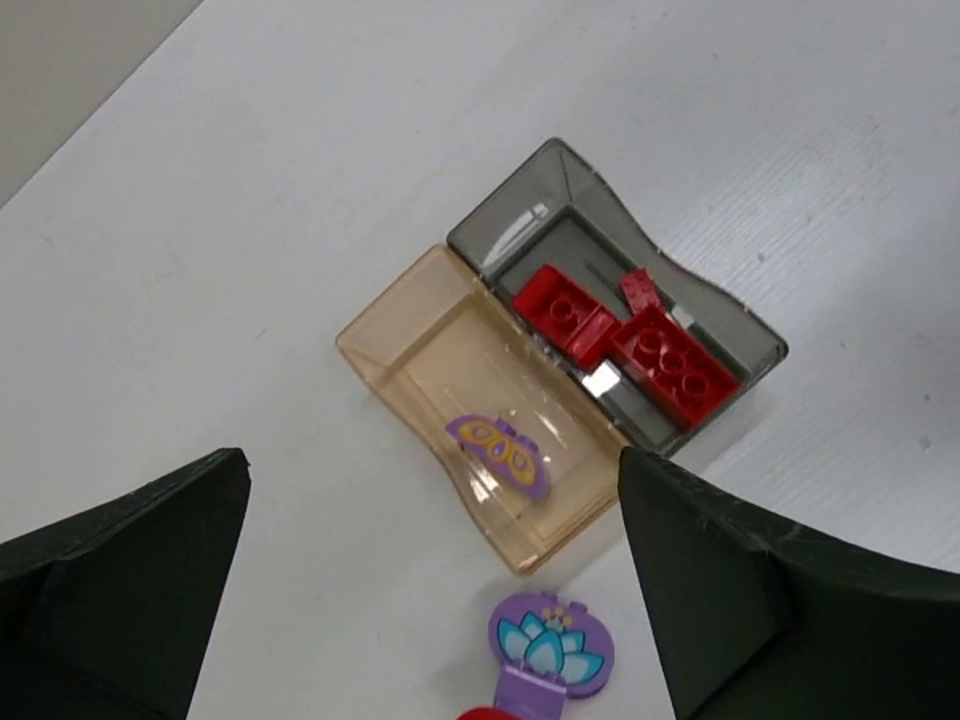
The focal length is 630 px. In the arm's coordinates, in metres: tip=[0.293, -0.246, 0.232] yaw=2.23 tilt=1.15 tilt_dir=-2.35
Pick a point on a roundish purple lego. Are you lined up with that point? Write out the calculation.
Roundish purple lego: at (541, 636)
Where the gripper would land if lowered straight down: (558, 509)
Error right in the image ≈ -0.007 m
Error up in the image ≈ -0.064 m
Image right, in the arm's axes = (cos(yaw), sin(yaw)) = (cos(2.23), sin(2.23)) = (-0.612, 0.790)
Image up, in the arm's axes = (-sin(yaw), cos(yaw)) = (-0.790, -0.612)
Move = error right × image right + error up × image up = -0.007 × (-0.612, 0.790) + (-0.064) × (-0.790, -0.612) = (0.055, 0.034) m
Target = tip + move = (0.293, -0.246) + (0.055, 0.034) = (0.348, -0.212) m
Length of the move = √(0.055² + 0.034²) = 0.065 m
Lined up (within 0.02 m)? 0.065 ≥ 0.02, so no
